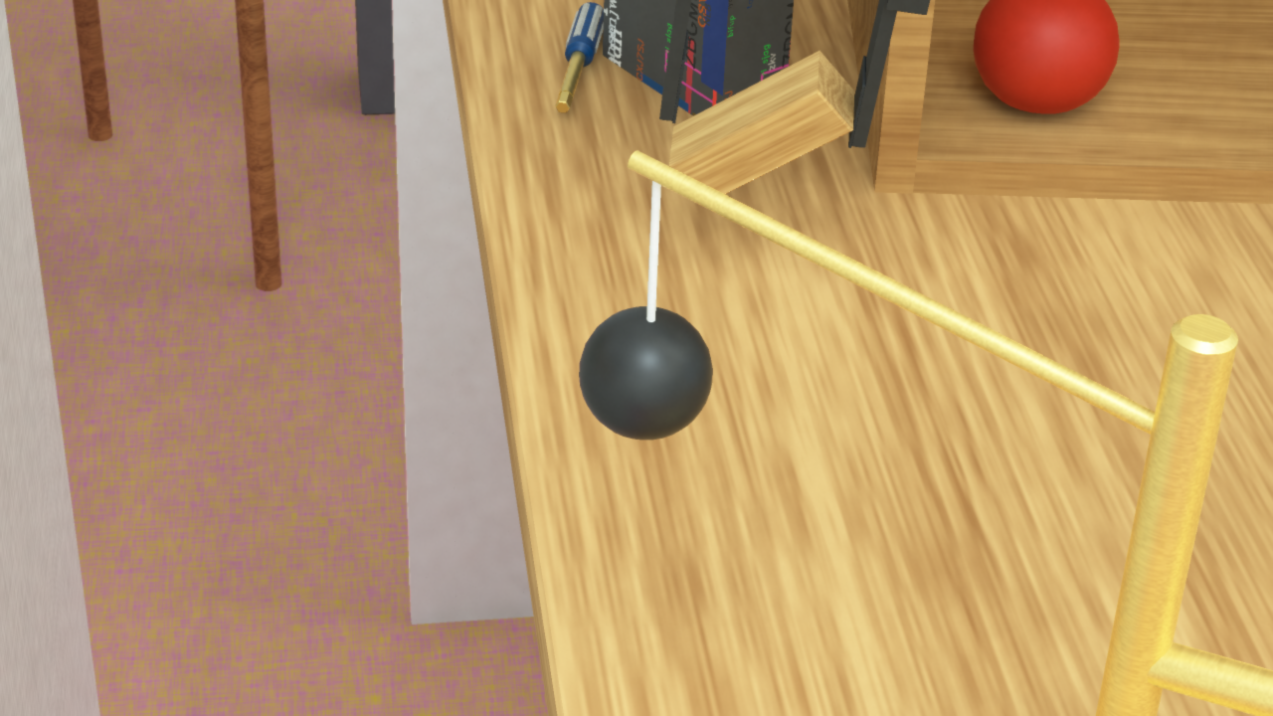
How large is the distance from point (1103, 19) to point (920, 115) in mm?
98

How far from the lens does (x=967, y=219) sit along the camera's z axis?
42.14 inches

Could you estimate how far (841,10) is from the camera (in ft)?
4.040

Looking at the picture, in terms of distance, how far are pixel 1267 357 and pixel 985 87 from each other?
0.215 metres

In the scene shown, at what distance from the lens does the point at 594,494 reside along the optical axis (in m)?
0.903

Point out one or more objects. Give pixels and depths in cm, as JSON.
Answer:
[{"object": "ball", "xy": [645, 373], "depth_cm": 69.3}, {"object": "block", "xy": [765, 125], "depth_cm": 95.1}]

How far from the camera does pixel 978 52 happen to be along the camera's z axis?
3.608ft

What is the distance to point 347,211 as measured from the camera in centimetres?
267.7

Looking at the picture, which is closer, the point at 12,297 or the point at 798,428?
the point at 798,428

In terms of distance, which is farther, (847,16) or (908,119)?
(847,16)

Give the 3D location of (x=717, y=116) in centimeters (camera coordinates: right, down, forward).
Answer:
(3.3, -9.8, 97.1)

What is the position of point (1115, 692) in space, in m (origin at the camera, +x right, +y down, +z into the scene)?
(0.132, 0.092, 0.660)

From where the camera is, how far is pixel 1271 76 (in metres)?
1.152

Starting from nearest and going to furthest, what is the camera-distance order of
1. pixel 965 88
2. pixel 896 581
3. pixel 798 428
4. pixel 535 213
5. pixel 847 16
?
pixel 896 581 → pixel 798 428 → pixel 535 213 → pixel 965 88 → pixel 847 16

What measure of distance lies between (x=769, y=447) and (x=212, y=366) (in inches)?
62.02

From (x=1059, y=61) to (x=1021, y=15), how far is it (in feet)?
0.088

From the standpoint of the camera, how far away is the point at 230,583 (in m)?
2.161

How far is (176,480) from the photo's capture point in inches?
89.69
